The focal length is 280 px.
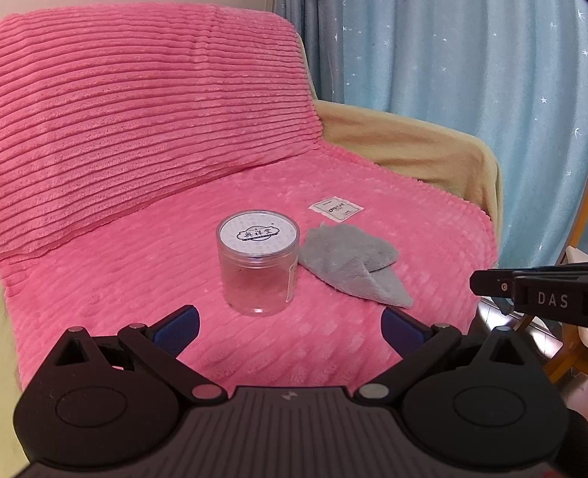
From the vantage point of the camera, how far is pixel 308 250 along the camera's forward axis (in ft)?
1.339

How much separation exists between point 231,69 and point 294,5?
52.1 centimetres

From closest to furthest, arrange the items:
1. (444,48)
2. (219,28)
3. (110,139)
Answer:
(110,139)
(219,28)
(444,48)

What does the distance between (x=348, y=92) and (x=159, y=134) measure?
0.759 meters

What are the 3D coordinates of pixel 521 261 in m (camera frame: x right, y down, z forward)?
(0.755, 0.072, 0.716)

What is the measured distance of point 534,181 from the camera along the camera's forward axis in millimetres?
611

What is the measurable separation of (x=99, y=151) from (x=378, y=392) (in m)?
0.551

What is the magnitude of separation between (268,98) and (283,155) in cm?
17.4

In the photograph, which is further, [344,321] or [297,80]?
[297,80]

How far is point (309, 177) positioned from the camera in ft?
2.280

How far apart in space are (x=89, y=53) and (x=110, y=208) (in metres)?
0.308

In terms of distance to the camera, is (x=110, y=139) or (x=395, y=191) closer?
(x=110, y=139)

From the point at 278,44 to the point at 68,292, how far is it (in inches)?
33.05

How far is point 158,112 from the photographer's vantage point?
0.491 m

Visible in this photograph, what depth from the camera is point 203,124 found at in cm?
58.7

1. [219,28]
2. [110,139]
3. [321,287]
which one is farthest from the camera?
[219,28]

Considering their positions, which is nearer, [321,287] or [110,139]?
[321,287]

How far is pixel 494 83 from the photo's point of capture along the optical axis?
0.582 meters

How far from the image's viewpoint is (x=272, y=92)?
2.410 feet

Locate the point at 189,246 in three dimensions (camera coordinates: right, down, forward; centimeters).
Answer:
(-16.6, 1.2, 43.0)

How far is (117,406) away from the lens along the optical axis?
0.047 meters

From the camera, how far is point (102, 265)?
1.241 ft

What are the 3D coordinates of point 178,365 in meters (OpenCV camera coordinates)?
(-0.033, 0.036, 0.071)
